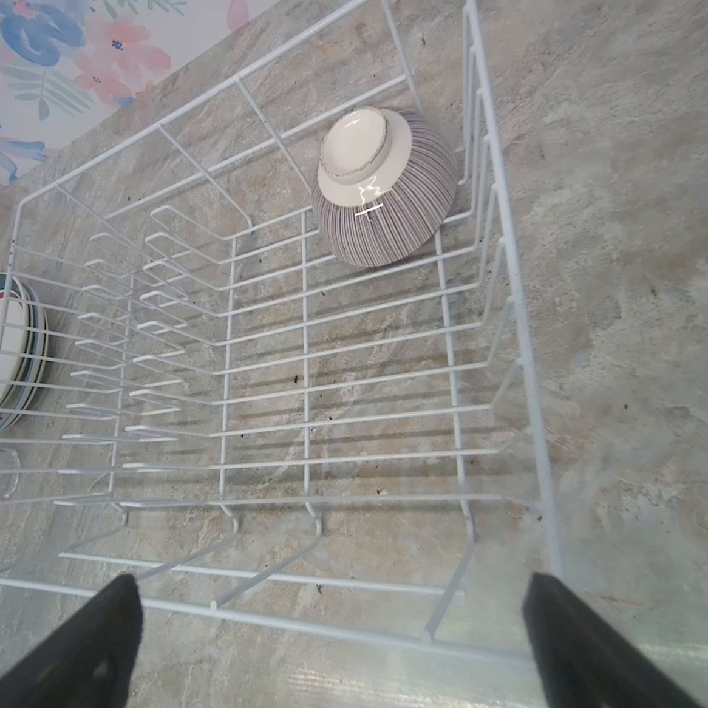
> gripper has to go right for the dish rack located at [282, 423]?
(a) No
(b) Yes
a
> Would the hand remain short of the dish rack following a 40 centimetres forward move along its axis?
(a) Yes
(b) No
b
